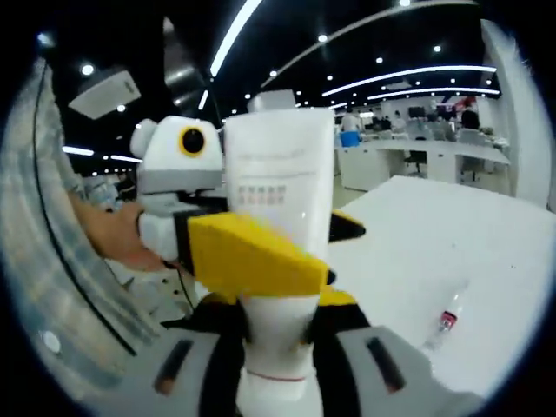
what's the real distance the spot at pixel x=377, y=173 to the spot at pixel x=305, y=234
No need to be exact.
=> 2.75 metres
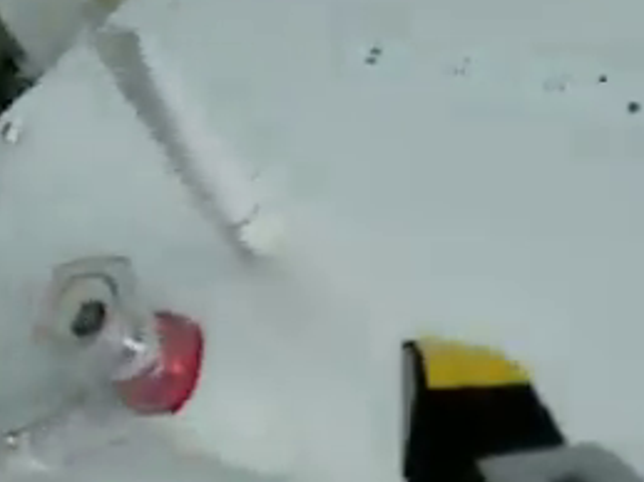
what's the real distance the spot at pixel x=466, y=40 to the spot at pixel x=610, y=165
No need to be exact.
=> 0.17 metres
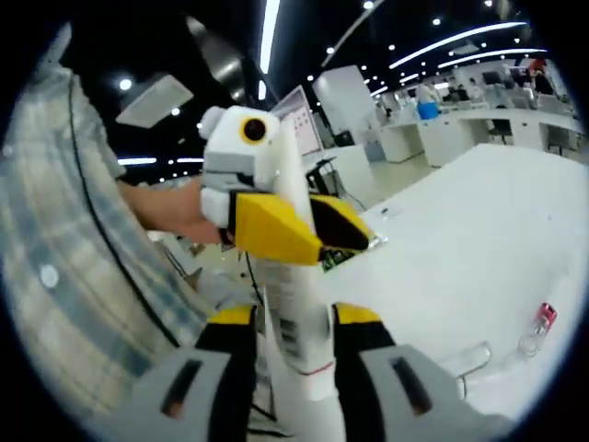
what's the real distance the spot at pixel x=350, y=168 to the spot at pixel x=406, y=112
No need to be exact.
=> 1.88 metres
